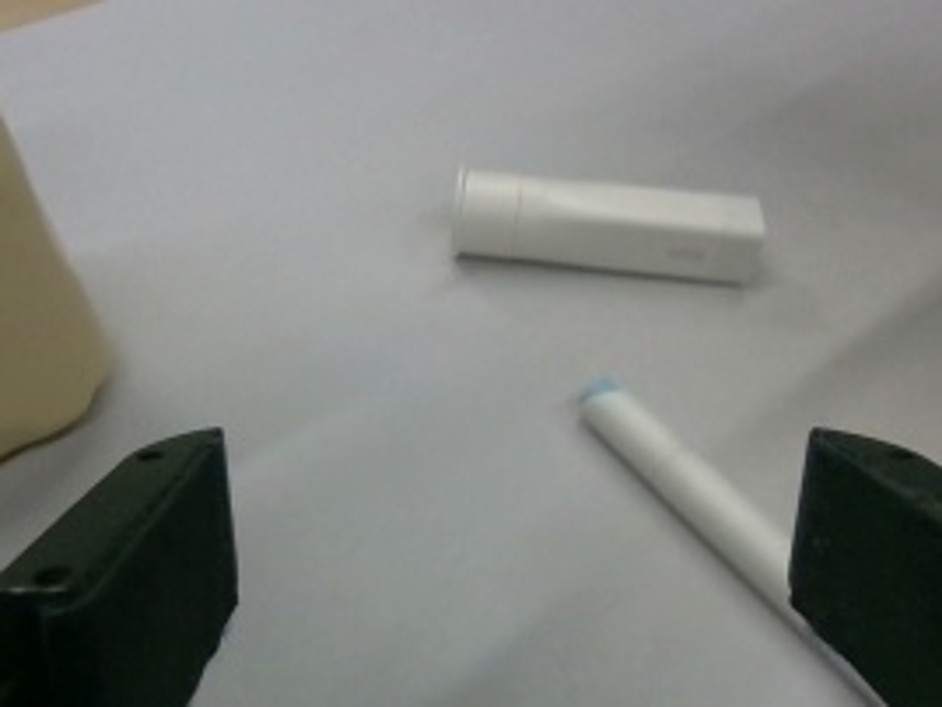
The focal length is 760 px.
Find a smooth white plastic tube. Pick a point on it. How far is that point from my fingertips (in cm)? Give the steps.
Where the fingertips would meet: at (518, 471), depth ~ 11.4 cm
Smooth white plastic tube: at (572, 222), depth ~ 21.8 cm
Forward = object depth - fingertip depth = 21.8 - 11.4 = 10.4 cm
Right of the fingertips ~ 2.4 cm
Down from the fingertips ~ -6.4 cm
Distance = sqrt(forward**2 + right**2 + down**2) = sqrt(10.4**2 + 2.4**2 + (-6.4)**2) = 12.4 cm
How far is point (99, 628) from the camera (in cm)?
6.5
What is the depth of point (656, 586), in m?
0.167
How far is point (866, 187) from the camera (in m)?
0.263
